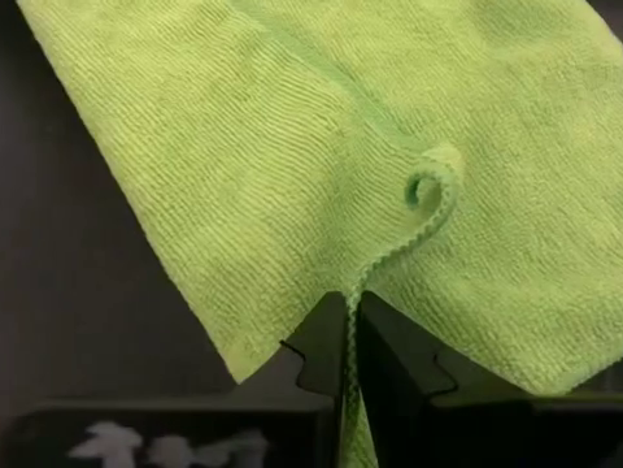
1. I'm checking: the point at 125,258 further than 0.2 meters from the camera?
no
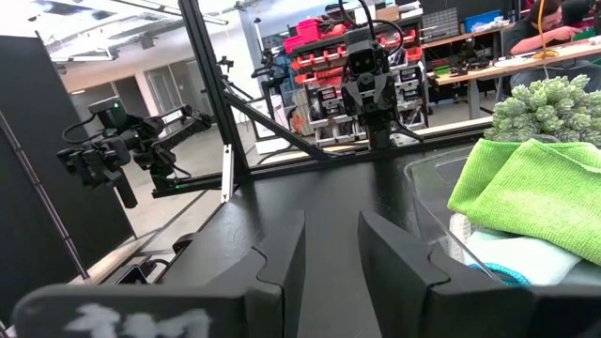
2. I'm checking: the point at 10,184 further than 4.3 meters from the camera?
no
